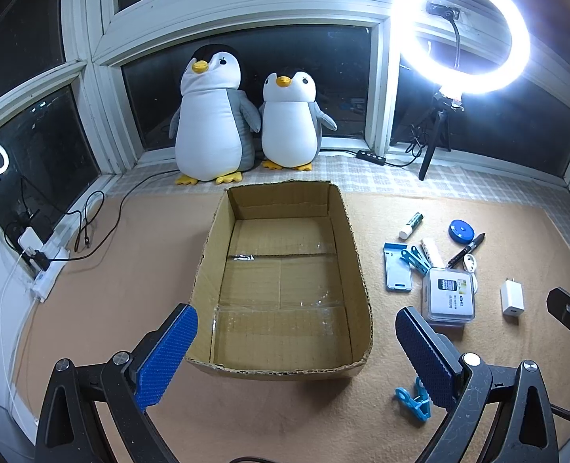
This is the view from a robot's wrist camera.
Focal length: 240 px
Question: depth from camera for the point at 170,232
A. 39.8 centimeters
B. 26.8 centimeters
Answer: A.

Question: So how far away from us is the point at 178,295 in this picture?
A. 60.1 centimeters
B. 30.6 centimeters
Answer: B.

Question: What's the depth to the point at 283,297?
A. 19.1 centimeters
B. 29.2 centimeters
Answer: B.

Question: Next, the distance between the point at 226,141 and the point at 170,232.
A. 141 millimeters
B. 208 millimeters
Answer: B.

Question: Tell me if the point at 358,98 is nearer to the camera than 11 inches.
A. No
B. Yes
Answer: A.

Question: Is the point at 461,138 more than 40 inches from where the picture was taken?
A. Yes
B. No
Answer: B.

